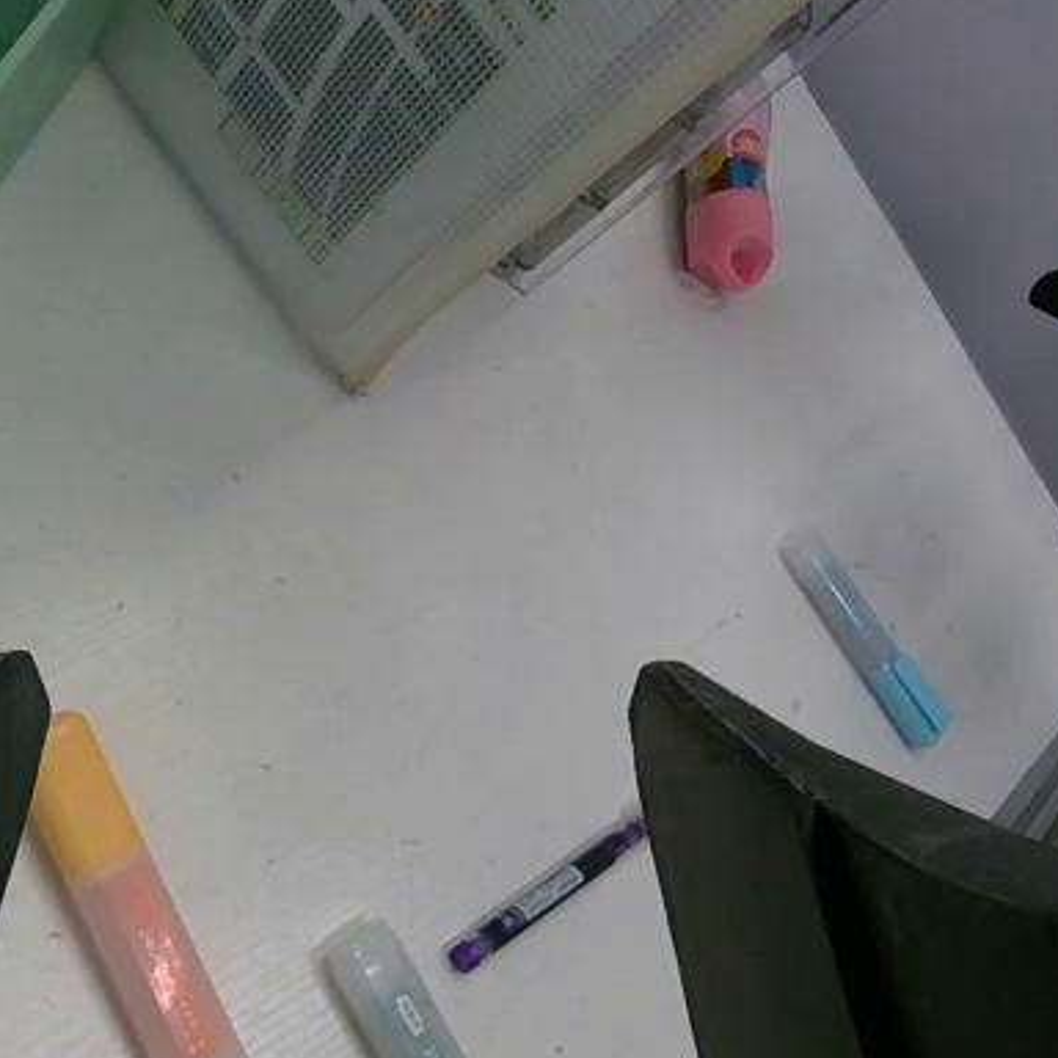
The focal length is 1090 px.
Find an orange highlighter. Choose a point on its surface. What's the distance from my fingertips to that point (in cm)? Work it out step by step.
Where the fingertips would meet: pixel (331, 683), depth ≈ 14.9 cm
Orange highlighter: pixel (141, 927), depth ≈ 29.2 cm
Forward = object depth − fingertip depth = 29.2 − 14.9 = 14.3 cm
Right of the fingertips ≈ -5.7 cm
Down from the fingertips ≈ 8.2 cm
Distance = √(forward² + right² + down²) = √(14.3² + (-5.7)² + 8.2²) = 17.4 cm
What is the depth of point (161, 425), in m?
0.366
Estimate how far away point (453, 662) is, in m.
0.396
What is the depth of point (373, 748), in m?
0.366
